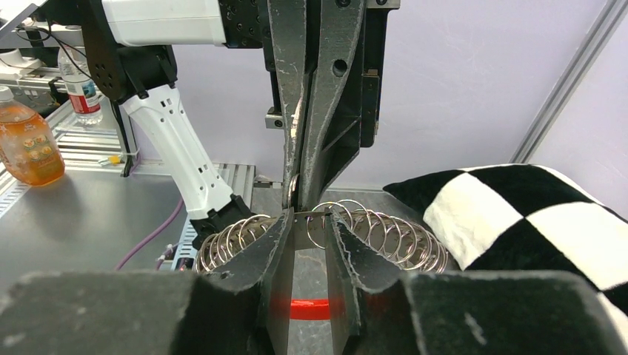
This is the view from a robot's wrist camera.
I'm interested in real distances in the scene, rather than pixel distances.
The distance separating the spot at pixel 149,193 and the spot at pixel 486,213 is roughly 693 millimetres.
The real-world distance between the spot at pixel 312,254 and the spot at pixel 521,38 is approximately 644 millimetres.
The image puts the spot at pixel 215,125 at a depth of 764 millimetres.
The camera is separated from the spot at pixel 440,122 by 801 millimetres.
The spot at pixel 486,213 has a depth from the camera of 582 millimetres.
